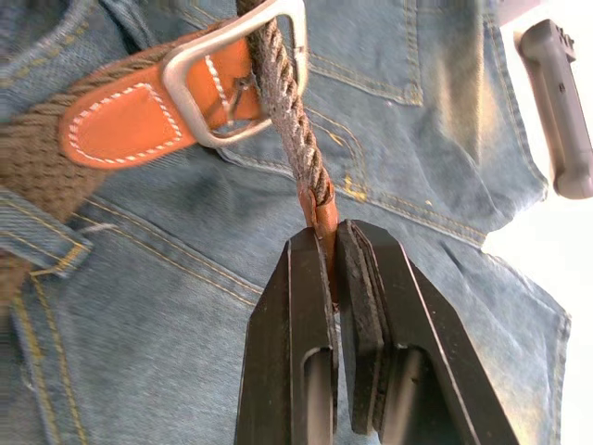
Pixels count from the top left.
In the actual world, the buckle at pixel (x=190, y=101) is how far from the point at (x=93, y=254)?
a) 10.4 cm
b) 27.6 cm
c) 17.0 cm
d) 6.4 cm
d)
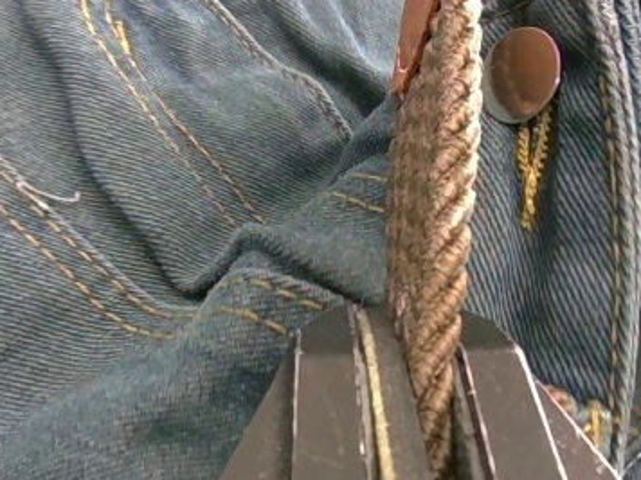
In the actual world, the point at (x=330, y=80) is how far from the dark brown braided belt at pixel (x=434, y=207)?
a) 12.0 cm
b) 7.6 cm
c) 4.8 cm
a)
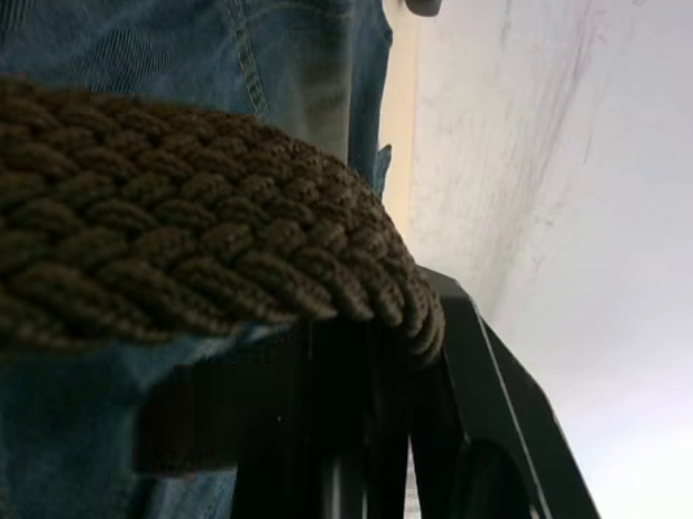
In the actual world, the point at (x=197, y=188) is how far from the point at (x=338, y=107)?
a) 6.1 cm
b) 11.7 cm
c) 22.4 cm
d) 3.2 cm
c)
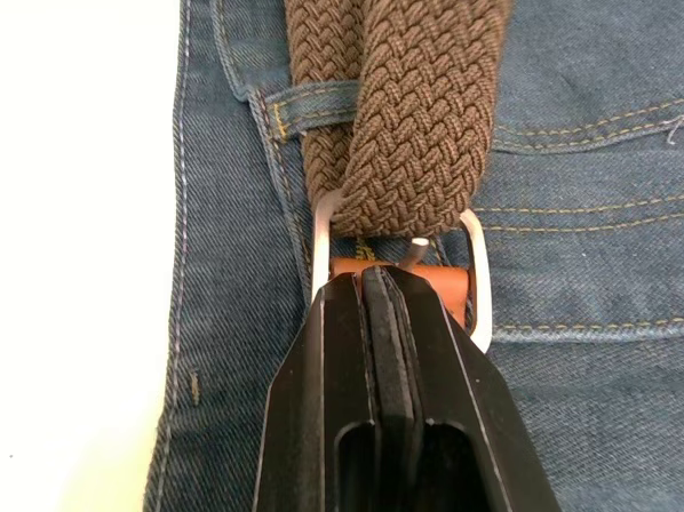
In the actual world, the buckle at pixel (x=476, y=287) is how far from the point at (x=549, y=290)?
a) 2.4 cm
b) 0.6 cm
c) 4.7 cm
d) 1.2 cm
a)
